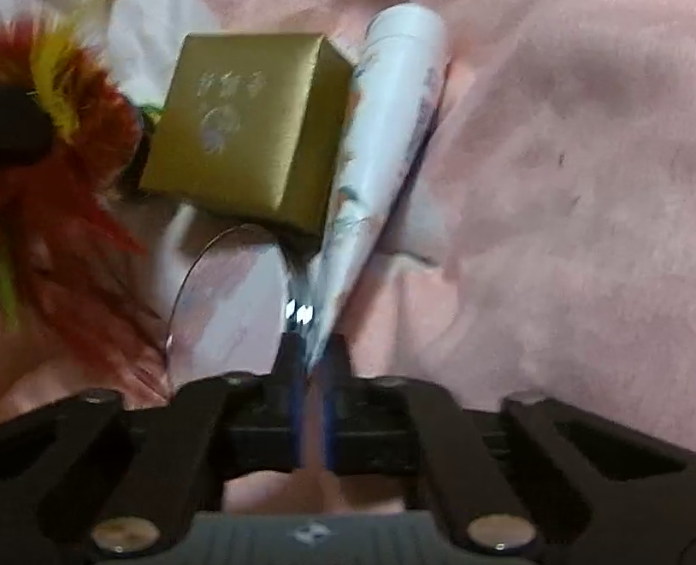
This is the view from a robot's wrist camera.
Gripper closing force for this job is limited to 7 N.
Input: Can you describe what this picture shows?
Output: A dark gripper is over pink fabric holding a gold box, a white tube, a round shiny-rimmed object and something red and yellow with a feathery look.
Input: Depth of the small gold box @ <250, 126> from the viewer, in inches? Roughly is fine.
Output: The small gold box @ <250, 126> sits 8 inches from the camera.
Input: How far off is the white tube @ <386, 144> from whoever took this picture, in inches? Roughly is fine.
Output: The z-distance from the camera to the white tube @ <386, 144> is 7 inches.
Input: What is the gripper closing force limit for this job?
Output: The closing force limit is 7 N.
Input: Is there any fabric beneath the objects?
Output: Yes, the objects are lying on fabric.
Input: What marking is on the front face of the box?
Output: It has a line of pale characters with a small emblem below them.
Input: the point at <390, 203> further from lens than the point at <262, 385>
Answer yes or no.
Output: yes
